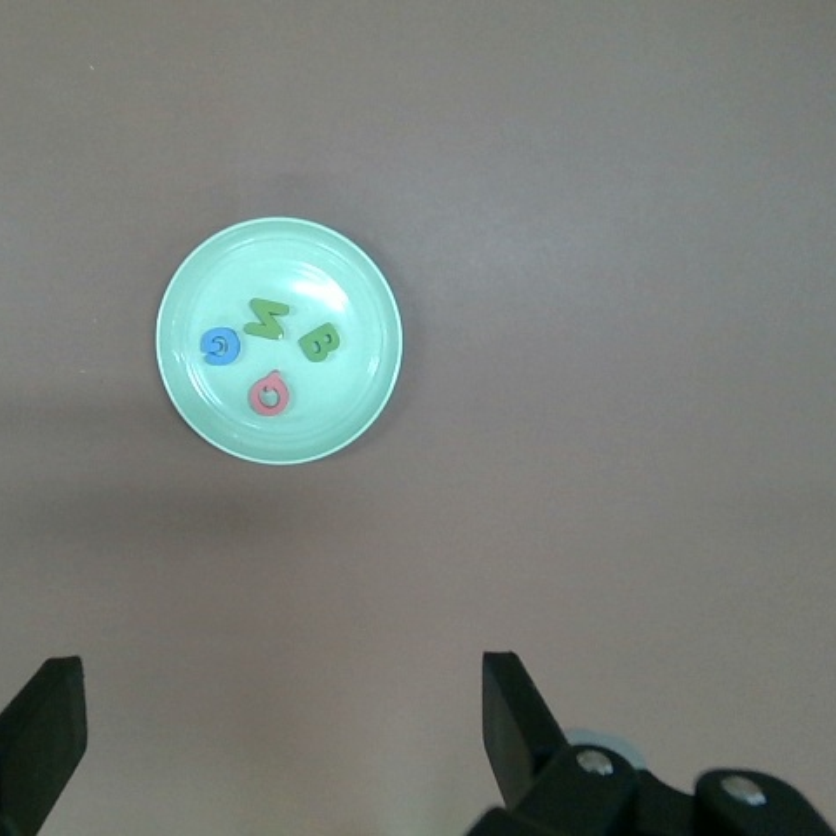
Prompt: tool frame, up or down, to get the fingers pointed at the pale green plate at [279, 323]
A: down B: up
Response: B

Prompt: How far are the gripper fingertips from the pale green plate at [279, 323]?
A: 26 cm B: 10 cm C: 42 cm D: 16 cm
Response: C

